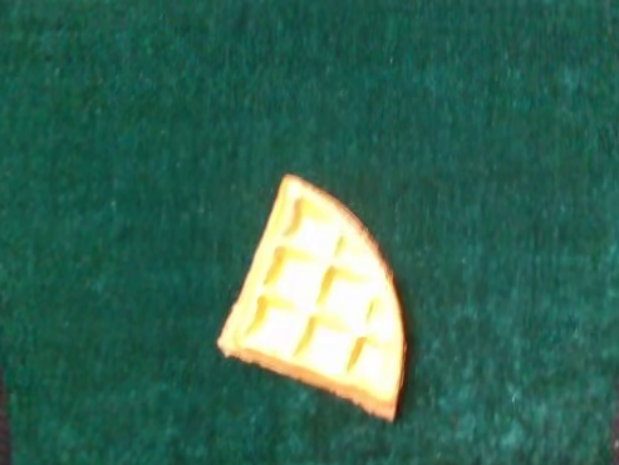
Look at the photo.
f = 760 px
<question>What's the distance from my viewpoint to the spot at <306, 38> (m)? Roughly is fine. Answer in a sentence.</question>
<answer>From where the picture was taken, the spot at <306, 38> is about 0.37 metres away.</answer>
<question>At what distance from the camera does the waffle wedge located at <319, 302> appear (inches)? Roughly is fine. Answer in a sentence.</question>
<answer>The distance between the lens and the waffle wedge located at <319, 302> is 13 inches.</answer>
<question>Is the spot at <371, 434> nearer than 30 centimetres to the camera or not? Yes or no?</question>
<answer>No.</answer>
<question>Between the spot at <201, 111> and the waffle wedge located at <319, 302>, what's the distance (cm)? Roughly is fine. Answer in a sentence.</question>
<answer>A straight line from the spot at <201, 111> to the waffle wedge located at <319, 302> would be 11 centimetres long.</answer>
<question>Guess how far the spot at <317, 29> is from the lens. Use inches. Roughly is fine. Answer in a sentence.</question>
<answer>The camera sees the spot at <317, 29> at a depth of 15 inches.</answer>
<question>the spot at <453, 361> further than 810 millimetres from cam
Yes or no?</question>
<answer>No.</answer>
